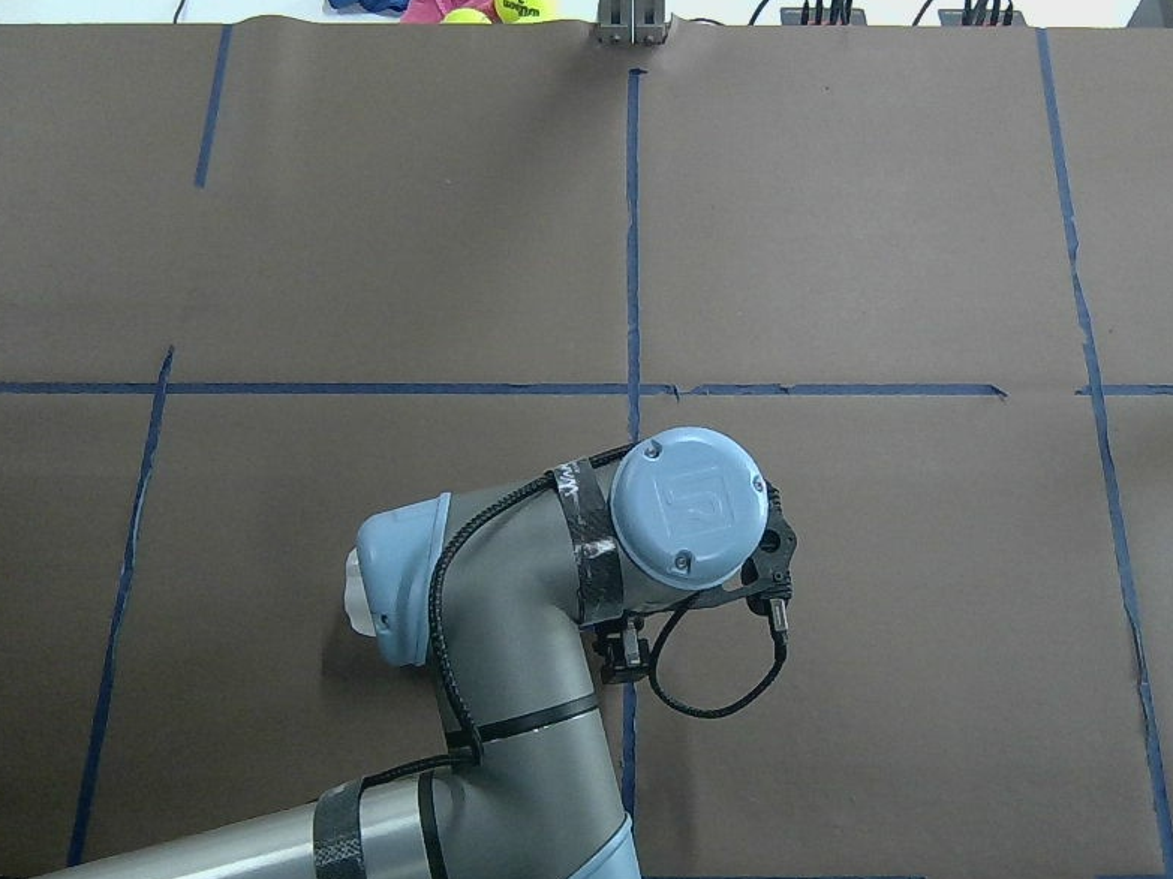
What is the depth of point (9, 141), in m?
0.983
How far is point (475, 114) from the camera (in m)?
0.998
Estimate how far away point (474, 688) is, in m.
0.481
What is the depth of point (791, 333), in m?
0.919
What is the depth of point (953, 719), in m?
0.798
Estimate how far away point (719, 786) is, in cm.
78.3
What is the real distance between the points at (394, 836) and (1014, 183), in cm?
81.7
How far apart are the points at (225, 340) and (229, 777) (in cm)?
37.4
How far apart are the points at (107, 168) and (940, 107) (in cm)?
79.0
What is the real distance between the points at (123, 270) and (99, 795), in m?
0.459
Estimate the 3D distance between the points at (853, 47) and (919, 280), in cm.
27.2
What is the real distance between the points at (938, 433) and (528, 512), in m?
0.501
